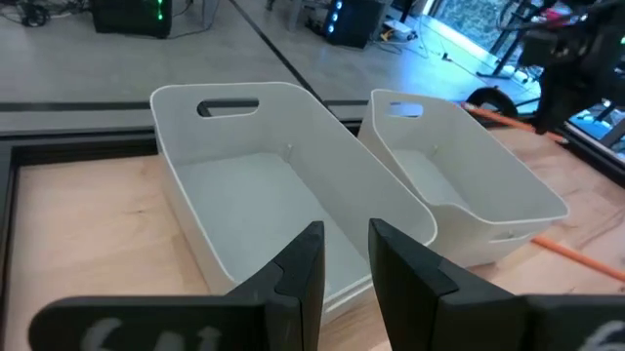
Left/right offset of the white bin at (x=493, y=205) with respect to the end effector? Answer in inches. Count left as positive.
-7.7
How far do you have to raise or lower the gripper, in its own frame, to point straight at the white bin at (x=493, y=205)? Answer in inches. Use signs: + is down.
3.9
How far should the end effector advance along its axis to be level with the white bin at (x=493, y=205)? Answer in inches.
9.3
